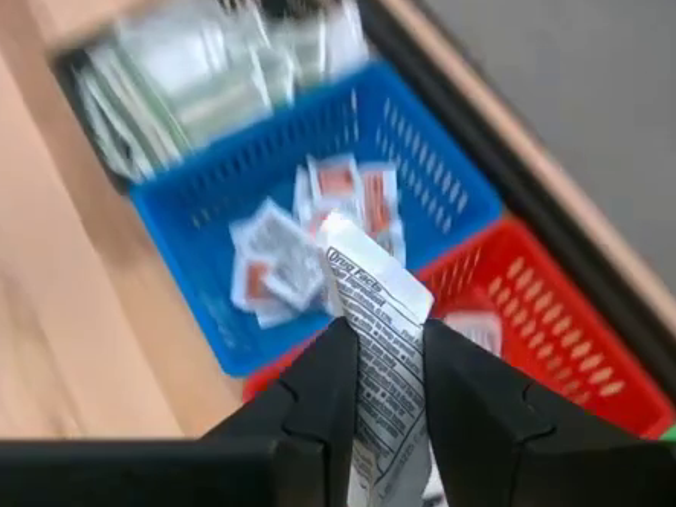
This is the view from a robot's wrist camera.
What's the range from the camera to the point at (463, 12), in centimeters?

146.2 cm

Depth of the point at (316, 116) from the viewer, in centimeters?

27.7 cm

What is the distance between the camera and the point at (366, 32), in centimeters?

33.7 cm

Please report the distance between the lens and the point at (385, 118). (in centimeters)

28.7 cm

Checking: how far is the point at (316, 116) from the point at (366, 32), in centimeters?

10.1 cm

